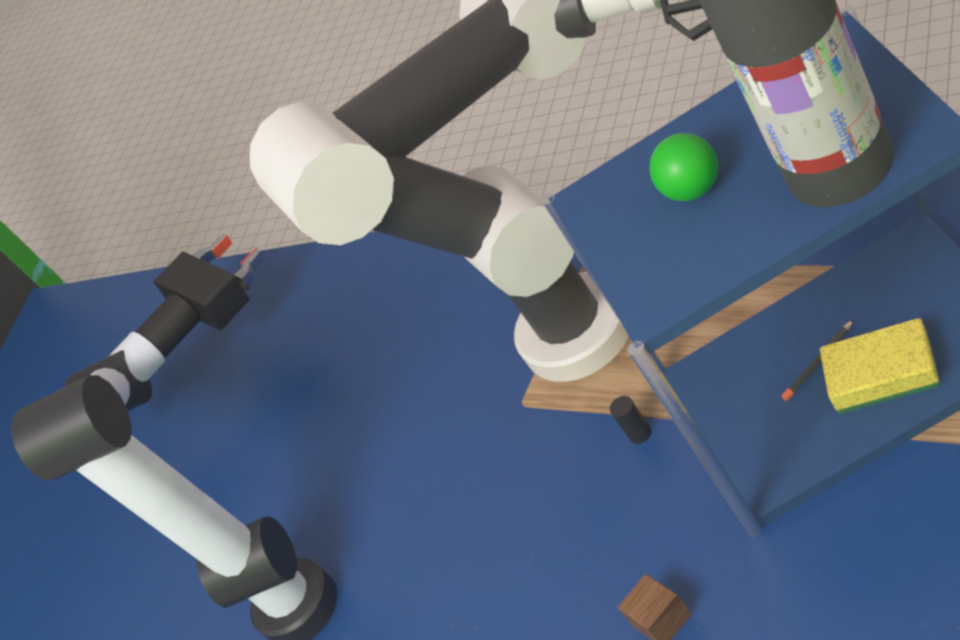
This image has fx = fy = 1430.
How far should the jaws open to grab the ball?
1: 0.03 m 2: 0.05 m 3: 0.10 m 4: 0.02 m
-> 2
How far should the jaws open to grab the sponge at (879,366)?
1: 0.07 m 2: 0.03 m
-> 1
Report the depth value at the pencil.
1: 2.86 m 2: 1.99 m 3: 4.11 m 4: 1.38 m
-> 4
Quick one: depth of the sponge at (879,366)?
1: 0.71 m 2: 1.32 m
-> 2
